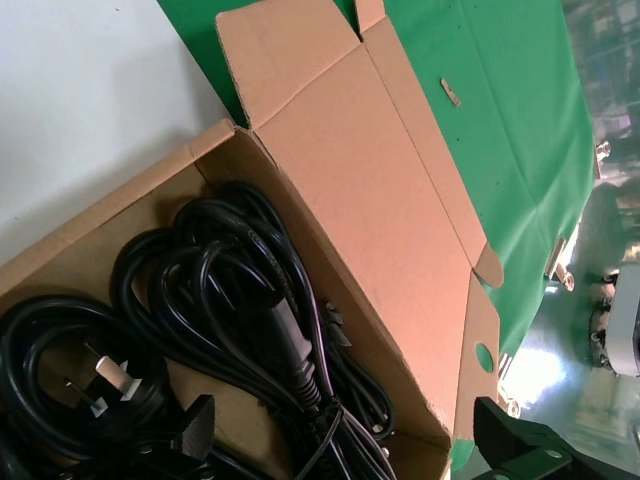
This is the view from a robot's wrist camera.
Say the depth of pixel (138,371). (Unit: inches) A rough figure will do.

About 7 in

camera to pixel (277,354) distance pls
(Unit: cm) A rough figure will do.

About 17 cm

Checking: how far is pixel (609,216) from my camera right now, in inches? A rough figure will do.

About 139 in

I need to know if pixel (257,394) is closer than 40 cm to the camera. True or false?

True

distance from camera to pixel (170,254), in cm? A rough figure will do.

About 18 cm

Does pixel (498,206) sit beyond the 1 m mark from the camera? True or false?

False

